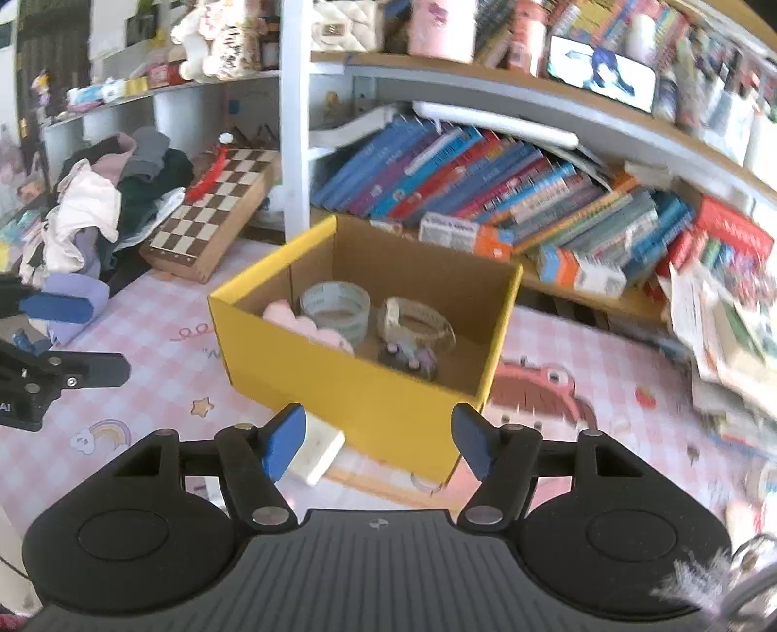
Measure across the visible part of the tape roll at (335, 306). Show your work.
True span ≈ 8.8 cm
Opposite edges: (308, 287), (368, 325)
Apparent span = √((368 - 308)² + (325 - 287)²) = 71 px
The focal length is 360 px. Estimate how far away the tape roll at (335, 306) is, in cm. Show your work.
Depth = focal length × true span / apparent span = 360 × 8.8 / 71 = 44.6 cm
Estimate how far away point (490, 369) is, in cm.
24.1
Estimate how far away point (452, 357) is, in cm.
42.0
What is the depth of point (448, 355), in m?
0.424
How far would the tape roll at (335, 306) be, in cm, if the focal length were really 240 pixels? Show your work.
Depth = focal length × true span / apparent span = 240 × 8.8 / 71 = 29.7 cm
